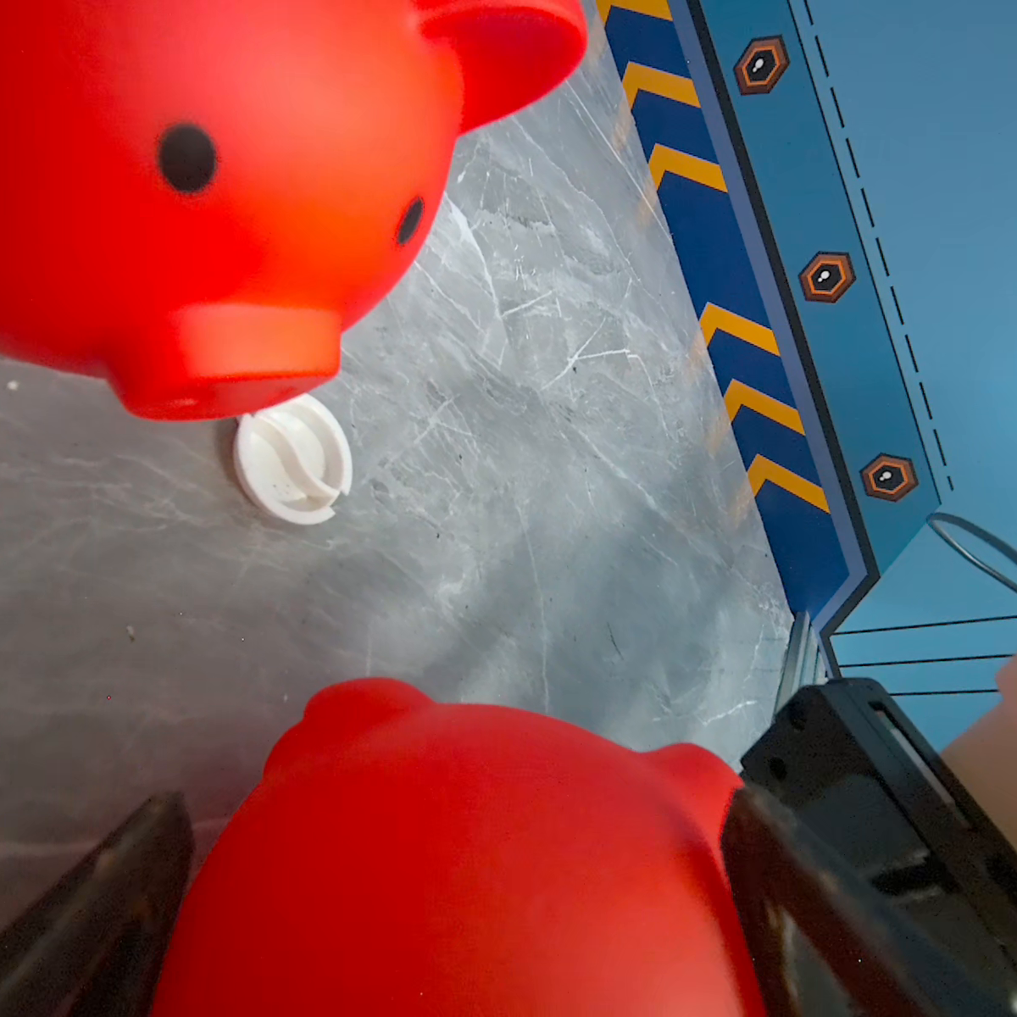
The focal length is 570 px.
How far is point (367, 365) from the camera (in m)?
0.195
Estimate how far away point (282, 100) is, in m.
0.066
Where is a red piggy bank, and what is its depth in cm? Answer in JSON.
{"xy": [458, 859], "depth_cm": 7.4}
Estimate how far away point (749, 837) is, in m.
0.088
